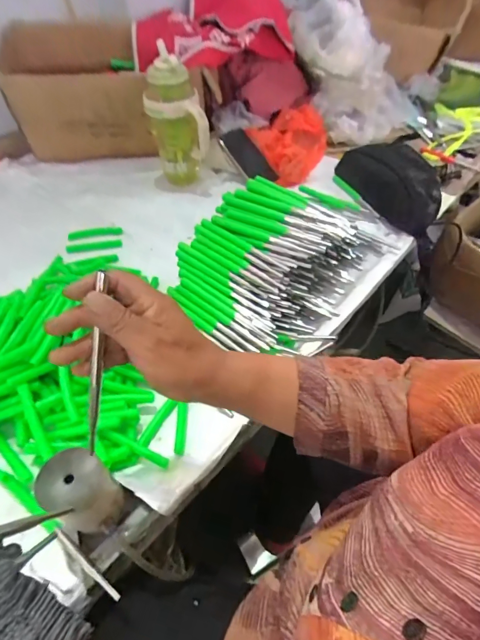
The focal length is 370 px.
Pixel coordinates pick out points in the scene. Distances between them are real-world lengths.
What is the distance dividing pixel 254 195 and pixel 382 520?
482 millimetres

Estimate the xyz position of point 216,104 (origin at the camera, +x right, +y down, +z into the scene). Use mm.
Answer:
(-56, -516, 874)

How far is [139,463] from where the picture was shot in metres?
0.474

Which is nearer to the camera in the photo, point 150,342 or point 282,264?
point 150,342

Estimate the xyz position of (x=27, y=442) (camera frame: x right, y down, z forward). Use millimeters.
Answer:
(-274, 159, 471)

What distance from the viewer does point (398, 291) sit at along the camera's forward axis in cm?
116.9

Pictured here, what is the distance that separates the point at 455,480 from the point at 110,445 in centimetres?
39.5

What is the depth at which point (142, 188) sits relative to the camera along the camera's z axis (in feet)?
2.736

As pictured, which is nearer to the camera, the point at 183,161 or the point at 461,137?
the point at 183,161

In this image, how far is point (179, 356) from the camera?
0.279 m

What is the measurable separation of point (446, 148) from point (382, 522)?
3.199 feet

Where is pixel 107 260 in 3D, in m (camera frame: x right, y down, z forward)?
(-0.245, -0.111, 0.677)

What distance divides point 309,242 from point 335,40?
0.687 metres

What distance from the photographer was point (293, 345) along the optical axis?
22.83 inches

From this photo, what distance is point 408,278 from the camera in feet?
3.758

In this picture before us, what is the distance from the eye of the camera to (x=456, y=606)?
0.189 m

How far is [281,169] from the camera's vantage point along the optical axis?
797 mm

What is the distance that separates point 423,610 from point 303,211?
50.1 cm

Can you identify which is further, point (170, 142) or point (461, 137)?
point (461, 137)

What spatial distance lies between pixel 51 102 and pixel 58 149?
118 millimetres

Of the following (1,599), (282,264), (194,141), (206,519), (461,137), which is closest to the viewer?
(1,599)

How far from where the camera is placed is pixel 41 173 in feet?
2.724

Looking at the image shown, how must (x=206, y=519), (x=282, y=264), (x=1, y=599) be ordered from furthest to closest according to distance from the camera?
(x=206, y=519) > (x=282, y=264) > (x=1, y=599)
